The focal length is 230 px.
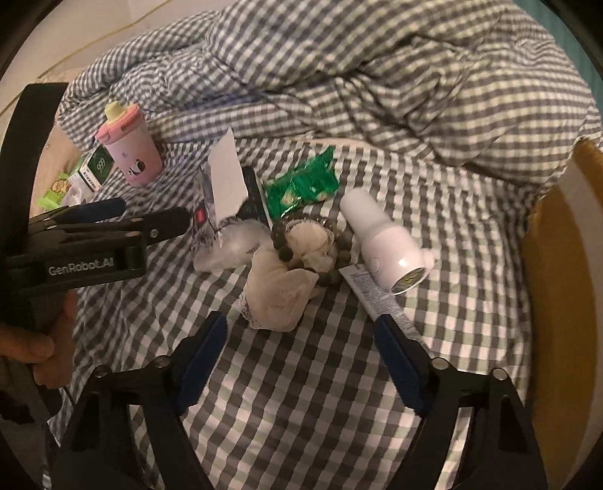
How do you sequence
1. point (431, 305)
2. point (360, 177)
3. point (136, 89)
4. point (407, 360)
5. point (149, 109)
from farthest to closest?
point (149, 109), point (136, 89), point (360, 177), point (431, 305), point (407, 360)

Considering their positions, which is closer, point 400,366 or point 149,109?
point 400,366

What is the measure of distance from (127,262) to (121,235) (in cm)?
1.2

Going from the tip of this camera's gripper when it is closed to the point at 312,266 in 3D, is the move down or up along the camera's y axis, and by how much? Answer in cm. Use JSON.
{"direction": "up", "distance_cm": 2.6}

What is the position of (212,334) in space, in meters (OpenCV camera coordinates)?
(-0.038, 0.035, 0.091)

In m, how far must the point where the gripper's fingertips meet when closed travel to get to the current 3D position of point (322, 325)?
0.042

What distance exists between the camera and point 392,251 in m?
0.153

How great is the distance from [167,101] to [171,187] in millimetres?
184

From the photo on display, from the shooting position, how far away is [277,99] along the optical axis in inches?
10.88

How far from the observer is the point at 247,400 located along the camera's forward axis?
0.138 meters

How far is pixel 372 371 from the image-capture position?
0.141 metres

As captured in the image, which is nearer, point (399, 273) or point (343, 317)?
point (399, 273)

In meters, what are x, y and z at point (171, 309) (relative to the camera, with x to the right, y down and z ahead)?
(-0.117, 0.050, 0.182)

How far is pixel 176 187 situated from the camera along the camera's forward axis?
0.935 feet

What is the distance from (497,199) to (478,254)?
10.3 centimetres

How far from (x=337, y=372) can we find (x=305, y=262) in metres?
0.084

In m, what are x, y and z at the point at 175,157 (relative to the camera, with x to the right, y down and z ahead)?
(-0.223, -0.169, 0.343)

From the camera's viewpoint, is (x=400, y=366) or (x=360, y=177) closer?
(x=400, y=366)

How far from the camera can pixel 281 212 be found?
0.224 metres

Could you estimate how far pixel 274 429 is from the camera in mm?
125

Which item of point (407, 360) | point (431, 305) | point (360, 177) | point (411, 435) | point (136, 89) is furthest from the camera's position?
point (136, 89)

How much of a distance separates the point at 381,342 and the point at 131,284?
242 mm

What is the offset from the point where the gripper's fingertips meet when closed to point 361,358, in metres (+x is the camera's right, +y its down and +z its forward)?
(0.041, 0.037, 0.018)

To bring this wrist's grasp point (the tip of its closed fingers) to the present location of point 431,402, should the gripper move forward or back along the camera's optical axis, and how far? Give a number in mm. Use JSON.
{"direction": "back", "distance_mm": 75}

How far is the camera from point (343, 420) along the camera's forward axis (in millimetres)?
124

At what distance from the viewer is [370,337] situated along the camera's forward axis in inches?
6.14

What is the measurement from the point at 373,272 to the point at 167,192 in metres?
0.286
